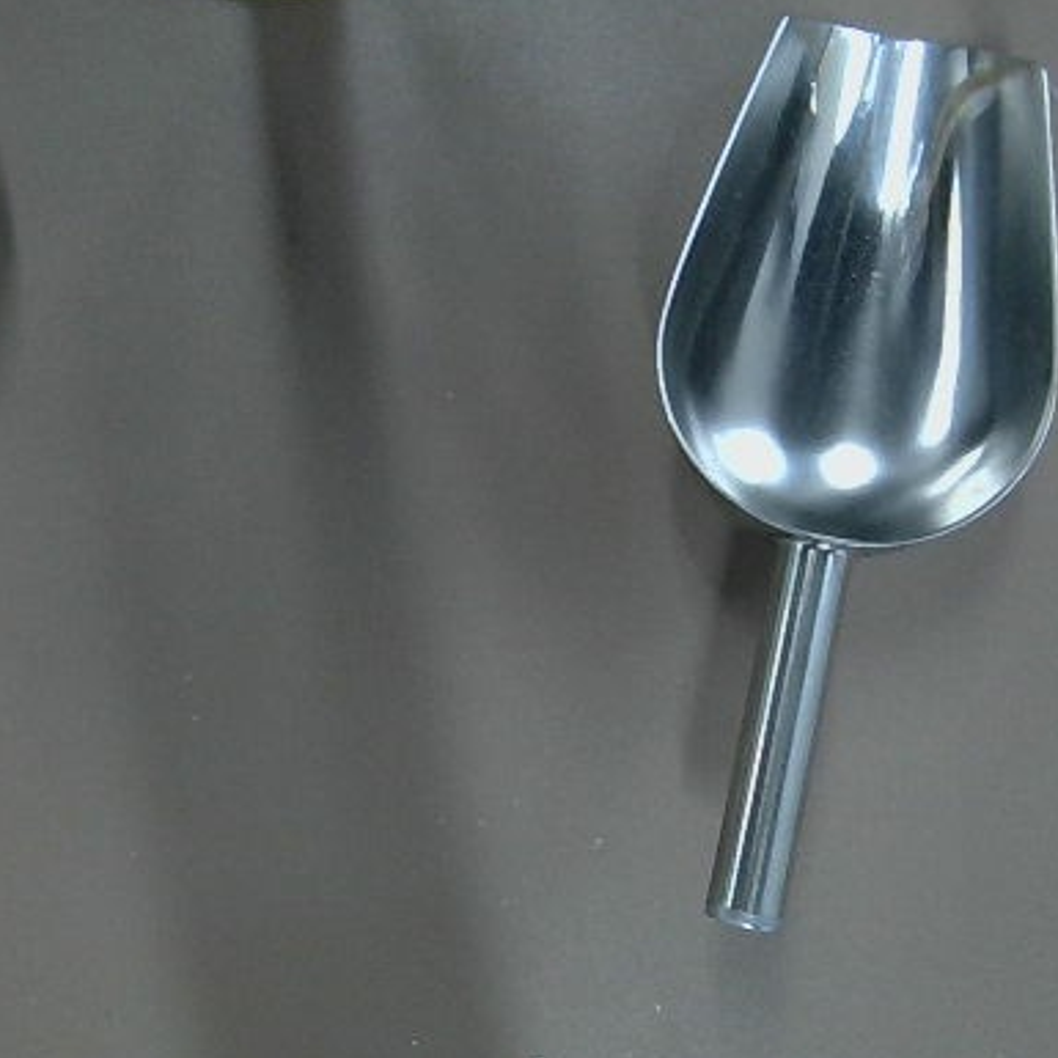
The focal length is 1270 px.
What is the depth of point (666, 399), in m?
0.310
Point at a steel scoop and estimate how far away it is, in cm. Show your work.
Position in the image: (858, 245)
Edges: (699, 474), (1026, 474)
Size in the image = 1026 - 699 = 327 px
True size: about 7.7 cm
Distance = focal length * true size / size in the image = 1270 * 7.7 / 327 = 29.9 cm
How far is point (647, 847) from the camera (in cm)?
35.6
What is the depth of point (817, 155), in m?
0.326
